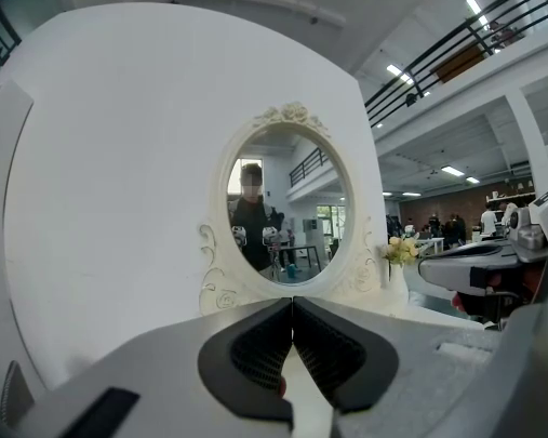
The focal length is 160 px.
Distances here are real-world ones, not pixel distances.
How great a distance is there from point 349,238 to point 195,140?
0.634 metres

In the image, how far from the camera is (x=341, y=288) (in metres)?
0.547

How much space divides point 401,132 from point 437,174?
2.722m

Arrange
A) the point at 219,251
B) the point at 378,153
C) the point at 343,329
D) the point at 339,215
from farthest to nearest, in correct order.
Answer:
the point at 378,153, the point at 339,215, the point at 219,251, the point at 343,329

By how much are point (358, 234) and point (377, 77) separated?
4.982m

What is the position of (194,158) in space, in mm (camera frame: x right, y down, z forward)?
(-245, -181, 459)

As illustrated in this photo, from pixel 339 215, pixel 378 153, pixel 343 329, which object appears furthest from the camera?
pixel 378 153

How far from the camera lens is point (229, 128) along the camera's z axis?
489 millimetres

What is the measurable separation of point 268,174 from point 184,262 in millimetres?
378

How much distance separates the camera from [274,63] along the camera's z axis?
557 mm

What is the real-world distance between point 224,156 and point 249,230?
24.2 cm

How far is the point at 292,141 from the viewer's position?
0.579 metres

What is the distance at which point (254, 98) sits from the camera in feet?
1.701

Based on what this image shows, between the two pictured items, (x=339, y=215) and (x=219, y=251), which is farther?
(x=339, y=215)

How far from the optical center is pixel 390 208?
14.325ft

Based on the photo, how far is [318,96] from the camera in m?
0.606

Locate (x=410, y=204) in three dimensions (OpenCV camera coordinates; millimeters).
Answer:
(4697, -465, 4528)

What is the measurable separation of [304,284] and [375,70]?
509.1 cm

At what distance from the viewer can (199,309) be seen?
433 millimetres

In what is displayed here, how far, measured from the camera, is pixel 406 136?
1933mm

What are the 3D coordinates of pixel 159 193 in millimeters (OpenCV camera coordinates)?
(-338, -73, 434)

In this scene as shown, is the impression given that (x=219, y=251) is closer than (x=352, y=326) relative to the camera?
No

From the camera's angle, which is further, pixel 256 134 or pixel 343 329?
pixel 256 134
